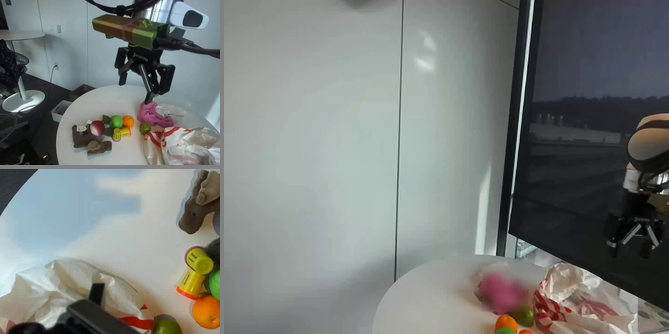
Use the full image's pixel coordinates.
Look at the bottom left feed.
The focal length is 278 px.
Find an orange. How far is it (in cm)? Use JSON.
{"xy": [210, 312], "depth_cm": 58.0}
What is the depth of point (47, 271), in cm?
53.1
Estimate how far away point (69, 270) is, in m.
0.550
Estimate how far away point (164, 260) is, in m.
0.601
